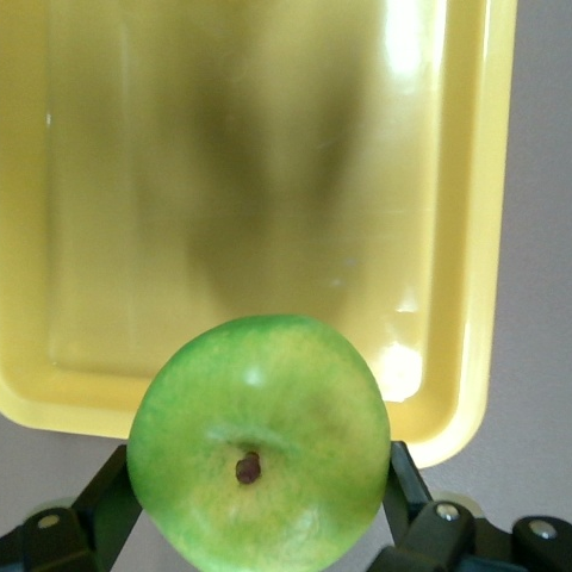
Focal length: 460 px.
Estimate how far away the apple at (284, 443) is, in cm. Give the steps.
Physical size ≈ 7.2 cm
Endpoints: (128, 443), (389, 443)
Size in pixels = 389 - 128 = 261 px
Depth = focal length · physical size / size in pixels = 460 · 7.2 / 261 = 12.7 cm
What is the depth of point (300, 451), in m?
0.115
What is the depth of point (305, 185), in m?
0.235
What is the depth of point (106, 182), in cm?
25.1
